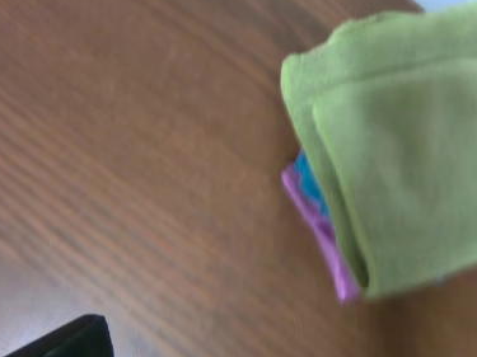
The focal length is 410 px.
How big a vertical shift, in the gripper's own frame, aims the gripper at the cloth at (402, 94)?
up: 0.013 m
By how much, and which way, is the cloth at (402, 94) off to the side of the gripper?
right: 0.067 m
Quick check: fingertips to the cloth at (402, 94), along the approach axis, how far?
approximately 0.187 m
